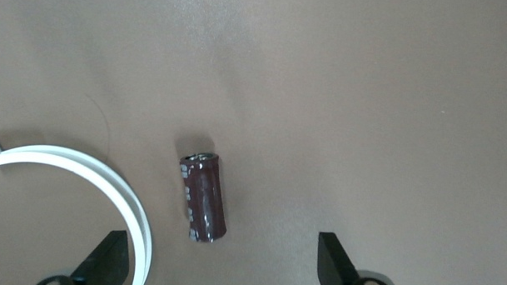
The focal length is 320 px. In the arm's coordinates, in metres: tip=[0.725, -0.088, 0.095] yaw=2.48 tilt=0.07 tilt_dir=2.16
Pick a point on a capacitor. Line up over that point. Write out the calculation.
Capacitor: at (203, 198)
Where the gripper would land: (223, 199)
Error right in the image: about -0.014 m
Error up in the image: about 0.003 m
Image right, in the arm's axes = (cos(yaw), sin(yaw)) = (cos(2.48), sin(2.48)) = (-0.789, 0.614)
Image up, in the arm's axes = (-sin(yaw), cos(yaw)) = (-0.614, -0.789)
Move = error right * image right + error up * image up = -0.014 * (-0.789, 0.614) + 0.003 * (-0.614, -0.789) = (0.009, -0.011) m
Goal = tip + move = (0.725, -0.088) + (0.009, -0.011) = (0.734, -0.099) m
Distance to move = sqrt(0.009^2 + (-0.011)^2) = 0.014 m
Lined up already (within 0.02 m)? 0.014 < 0.02, so yes
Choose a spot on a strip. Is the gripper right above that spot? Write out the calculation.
Strip: at (99, 182)
Where the gripper would land: (223, 199)
Error right in the image: about -0.089 m
Error up in the image: about 0.016 m
Image right, in the arm's axes = (cos(yaw), sin(yaw)) = (cos(2.48), sin(2.48)) = (-0.789, 0.614)
Image up, in the arm's axes = (-sin(yaw), cos(yaw)) = (-0.614, -0.789)
Move = error right * image right + error up * image up = -0.089 * (-0.789, 0.614) + 0.016 * (-0.614, -0.789) = (0.060, -0.067) m
Goal = tip + move = (0.725, -0.088) + (0.060, -0.067) = (0.785, -0.155) m
Distance to move = sqrt(0.060^2 + (-0.067)^2) = 0.090 m
Lined up (within 0.02 m)? 0.090 >= 0.02, so no
